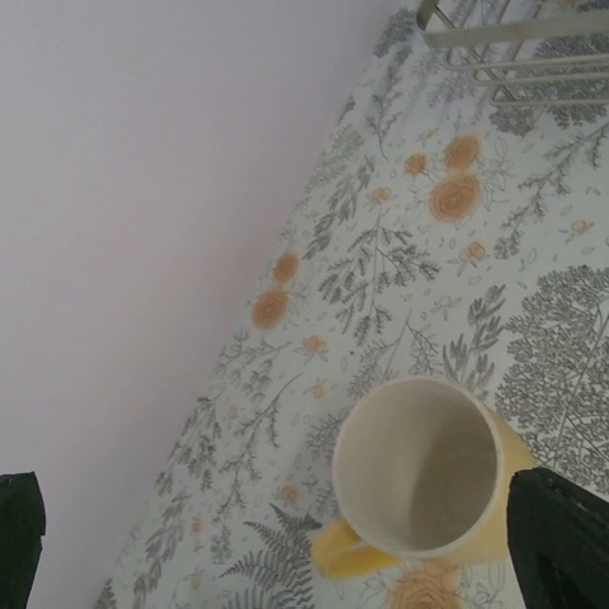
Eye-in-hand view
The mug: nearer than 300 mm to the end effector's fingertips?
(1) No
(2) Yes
2

